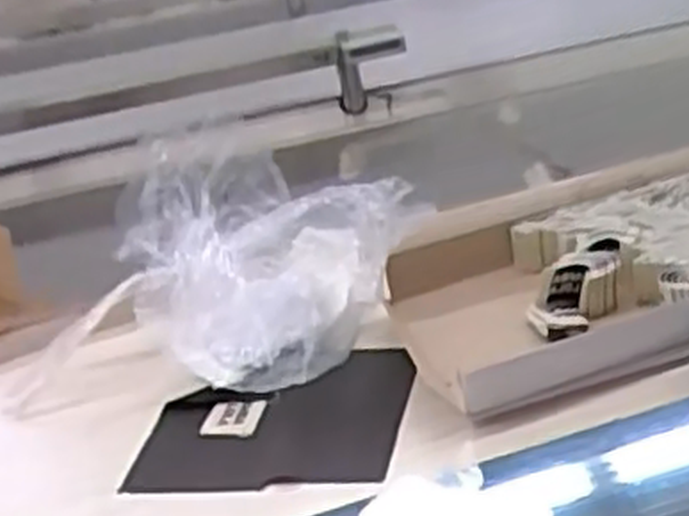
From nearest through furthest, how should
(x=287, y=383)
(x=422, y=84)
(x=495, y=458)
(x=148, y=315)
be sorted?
1. (x=495, y=458)
2. (x=287, y=383)
3. (x=148, y=315)
4. (x=422, y=84)

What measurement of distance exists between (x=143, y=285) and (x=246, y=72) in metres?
0.537

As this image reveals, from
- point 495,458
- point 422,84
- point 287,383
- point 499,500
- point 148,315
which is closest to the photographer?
point 499,500

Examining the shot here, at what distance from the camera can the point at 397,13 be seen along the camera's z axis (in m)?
1.652

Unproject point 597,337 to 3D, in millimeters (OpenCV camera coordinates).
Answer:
(159, 50, 644)

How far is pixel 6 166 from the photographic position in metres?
1.137

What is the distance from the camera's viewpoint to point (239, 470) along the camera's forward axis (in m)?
0.636

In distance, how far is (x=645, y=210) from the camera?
2.470 feet

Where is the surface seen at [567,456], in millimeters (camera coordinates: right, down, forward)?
(126, 113, 579)

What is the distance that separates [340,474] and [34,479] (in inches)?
7.88

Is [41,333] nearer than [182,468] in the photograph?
No

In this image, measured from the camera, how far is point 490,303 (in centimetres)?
74.3

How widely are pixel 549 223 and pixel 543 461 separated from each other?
0.224 m

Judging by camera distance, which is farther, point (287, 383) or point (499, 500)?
point (287, 383)

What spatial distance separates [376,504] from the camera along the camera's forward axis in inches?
22.11

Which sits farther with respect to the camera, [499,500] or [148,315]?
[148,315]

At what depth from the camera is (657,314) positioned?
64.5 cm

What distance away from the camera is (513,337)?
2.399 ft

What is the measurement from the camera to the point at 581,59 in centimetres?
125.6

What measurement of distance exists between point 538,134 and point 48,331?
2.218ft

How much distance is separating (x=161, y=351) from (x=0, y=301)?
0.794 feet

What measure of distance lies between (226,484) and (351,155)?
0.631 meters

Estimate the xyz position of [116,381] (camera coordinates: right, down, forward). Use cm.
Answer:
(-15.3, 8.6, 74.1)
